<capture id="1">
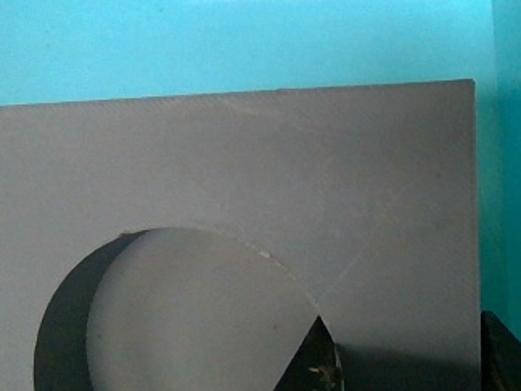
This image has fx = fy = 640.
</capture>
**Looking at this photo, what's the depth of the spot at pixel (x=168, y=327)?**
10.8 centimetres.

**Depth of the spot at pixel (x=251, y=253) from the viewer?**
Around 10.2 centimetres.

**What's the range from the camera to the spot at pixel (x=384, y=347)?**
That's 8.6 centimetres.

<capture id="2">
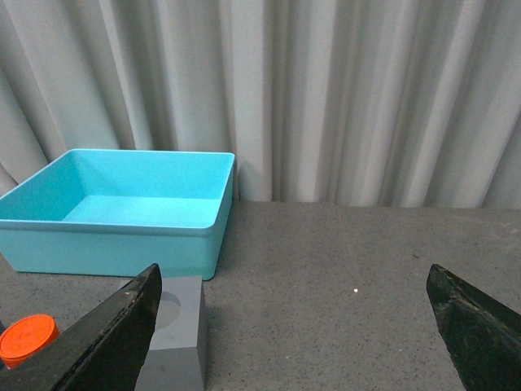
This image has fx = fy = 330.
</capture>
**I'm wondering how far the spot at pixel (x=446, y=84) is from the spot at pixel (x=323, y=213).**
Approximately 29.7 centimetres.

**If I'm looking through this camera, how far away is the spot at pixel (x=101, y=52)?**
Depth: 54.6 centimetres.

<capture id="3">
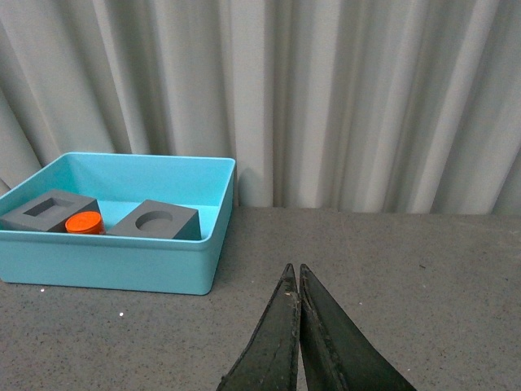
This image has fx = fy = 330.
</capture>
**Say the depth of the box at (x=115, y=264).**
Approximately 40.9 centimetres.

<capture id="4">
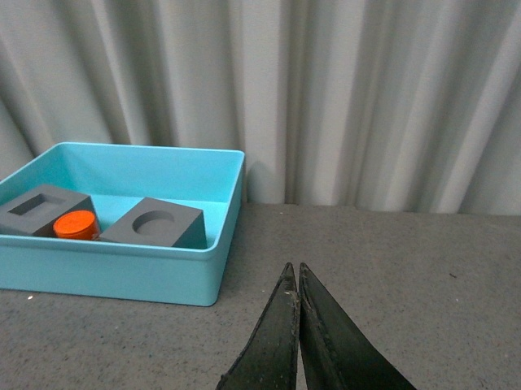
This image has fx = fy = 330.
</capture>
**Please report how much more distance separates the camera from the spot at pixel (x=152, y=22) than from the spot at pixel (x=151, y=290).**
The spot at pixel (x=152, y=22) is 9.2 centimetres farther back.

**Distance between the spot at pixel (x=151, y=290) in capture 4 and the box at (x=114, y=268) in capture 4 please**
Just about 4.8 centimetres.

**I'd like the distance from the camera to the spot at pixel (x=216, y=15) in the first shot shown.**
That's 25.4 centimetres.

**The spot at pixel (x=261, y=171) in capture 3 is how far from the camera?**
Roughly 59.6 centimetres from the viewpoint.

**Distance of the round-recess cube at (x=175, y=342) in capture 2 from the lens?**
28.9 centimetres, roughly.

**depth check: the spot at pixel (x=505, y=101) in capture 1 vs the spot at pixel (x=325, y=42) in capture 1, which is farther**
The spot at pixel (x=325, y=42) in capture 1, by depth.

